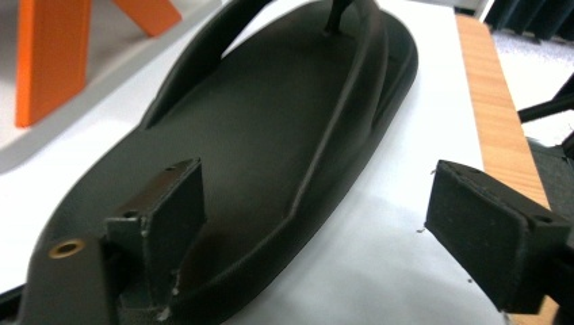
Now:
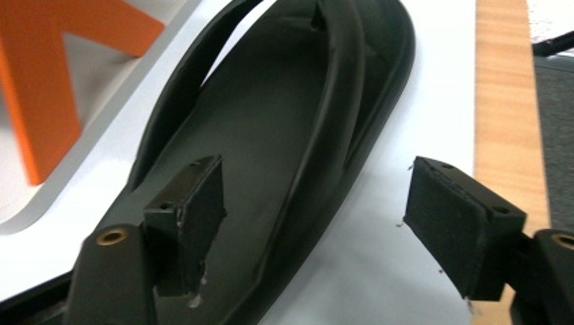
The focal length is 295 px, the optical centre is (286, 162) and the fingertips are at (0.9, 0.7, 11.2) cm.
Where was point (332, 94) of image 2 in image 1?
[363, 64]
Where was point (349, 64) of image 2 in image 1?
[377, 44]
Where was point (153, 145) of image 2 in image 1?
[172, 93]
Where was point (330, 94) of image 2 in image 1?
[362, 63]
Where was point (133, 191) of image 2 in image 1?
[146, 129]
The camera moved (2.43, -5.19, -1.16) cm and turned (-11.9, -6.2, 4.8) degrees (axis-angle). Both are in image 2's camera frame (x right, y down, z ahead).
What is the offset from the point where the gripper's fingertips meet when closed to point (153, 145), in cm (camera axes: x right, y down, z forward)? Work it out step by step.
In image 1: (172, 93)
Lens distortion: small
Without the rotation = (172, 93) rotated by (11.9, 6.2, -4.8) degrees = (193, 37)
Disparity in y = 37 - 145 = -108 px
Pixels from centre = 37 - 162 = -125 px
Depth = (focal length × move down - pixels from centre × move ahead) / disparity = (295 × (-5.19) - (-125) × (-1.16)) / (-108) = (-1531.05 - 145) / (-108) = -1676.05 / (-108) = 15.5 cm
Right of the camera = (x - centre x) × depth / focal length = (153 - 286) × 15.5 / 295 = -7.0 cm
Down from the camera = (y - centre y) × depth / focal length = (145 - 162) × 15.5 / 295 = -0.9 cm
Offset = (right, down, depth) - fingertips = (-7.0, -0.9, 15.5) - (0.9, 0.7, 11.2) = (-7.9, -1.6, 4.3) cm
Between the fingers? no
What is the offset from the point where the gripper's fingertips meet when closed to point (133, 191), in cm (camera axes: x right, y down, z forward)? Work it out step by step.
In image 1: (146, 129)
Lens distortion: small
Without the rotation = (146, 129) rotated by (11.9, 6.2, -4.8) degrees = (174, 78)
Disparity in y = 78 - 191 = -113 px
Pixels from centre = 78 - 162 = -84 px
Depth = (focal length × move down - pixels from centre × move ahead) / disparity = (295 × (-5.19) - (-84) × (-1.16)) / (-113) = (-1531.05 - 97.44) / (-113) = -1628.49 / (-113) = 14.4 cm
Right of the camera = (x - centre x) × depth / focal length = (133 - 286) × 14.4 / 295 = -7.5 cm
Down from the camera = (y - centre y) × depth / focal length = (191 - 162) × 14.4 / 295 = 1.4 cm
Offset = (right, down, depth) - fingertips = (-7.5, 1.4, 14.4) - (0.9, 0.7, 11.2) = (-8.4, 0.7, 3.2) cm
Between the fingers? no
